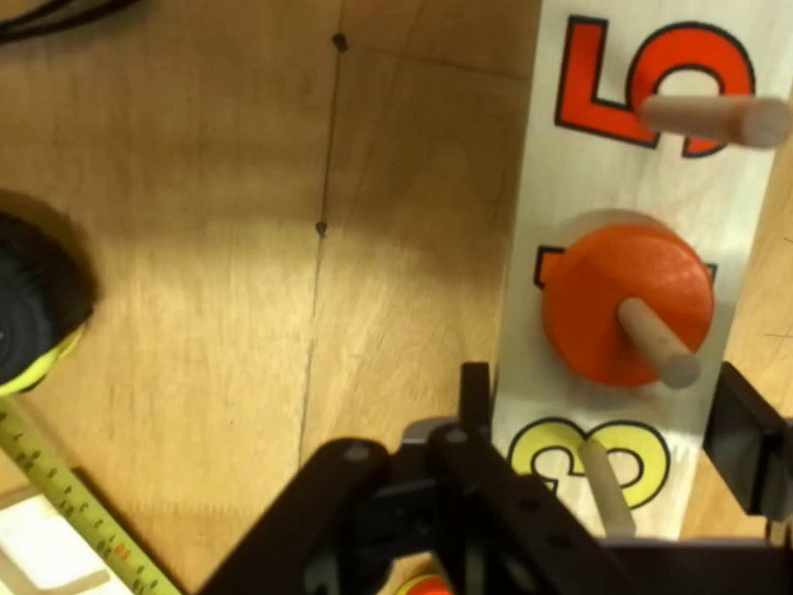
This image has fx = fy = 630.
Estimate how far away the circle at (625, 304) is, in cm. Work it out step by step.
Physical size: about 3.7 cm
Edge pixels: (553, 346), (701, 261)
Size in the image = sqrt((701 - 553)^2 + (346 - 261)^2) = 171 px
Distance = focal length * physical size / size in the image = 630 * 3.7 / 171 = 13.6 cm
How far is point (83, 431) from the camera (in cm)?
26.9
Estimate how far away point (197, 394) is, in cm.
26.9
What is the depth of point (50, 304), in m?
0.21
